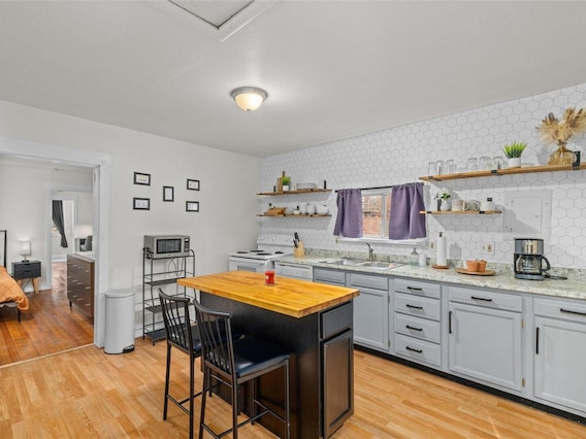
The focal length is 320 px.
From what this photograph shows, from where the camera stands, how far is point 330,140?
14.9 ft

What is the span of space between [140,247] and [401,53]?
140 inches

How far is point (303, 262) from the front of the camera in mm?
4031

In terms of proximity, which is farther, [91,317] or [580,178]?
[91,317]

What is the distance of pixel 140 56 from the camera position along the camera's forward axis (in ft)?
7.22

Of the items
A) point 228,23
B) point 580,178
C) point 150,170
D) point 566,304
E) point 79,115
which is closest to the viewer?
point 228,23

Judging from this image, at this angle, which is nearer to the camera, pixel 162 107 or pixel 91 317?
pixel 162 107

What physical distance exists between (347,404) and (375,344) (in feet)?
4.28

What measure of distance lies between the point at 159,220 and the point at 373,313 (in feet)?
9.61

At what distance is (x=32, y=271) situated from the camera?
5.76 meters

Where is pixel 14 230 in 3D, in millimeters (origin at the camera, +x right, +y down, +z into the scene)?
(-5367, 208, 5997)

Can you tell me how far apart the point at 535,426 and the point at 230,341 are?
2.29 m

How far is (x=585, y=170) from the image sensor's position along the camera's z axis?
2790 millimetres

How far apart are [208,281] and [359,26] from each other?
203cm

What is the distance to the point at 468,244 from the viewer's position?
339 centimetres

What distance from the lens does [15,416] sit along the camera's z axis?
2.28 metres

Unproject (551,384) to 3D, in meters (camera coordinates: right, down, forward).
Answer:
(1.92, 1.23, 2.46)

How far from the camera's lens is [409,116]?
11.5 feet

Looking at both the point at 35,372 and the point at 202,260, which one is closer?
the point at 35,372

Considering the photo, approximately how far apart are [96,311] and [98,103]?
2295mm

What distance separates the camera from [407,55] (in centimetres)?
223

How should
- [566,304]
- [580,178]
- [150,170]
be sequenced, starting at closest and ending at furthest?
[566,304] < [580,178] < [150,170]

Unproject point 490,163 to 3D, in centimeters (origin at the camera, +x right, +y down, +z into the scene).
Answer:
(187, -53, 310)
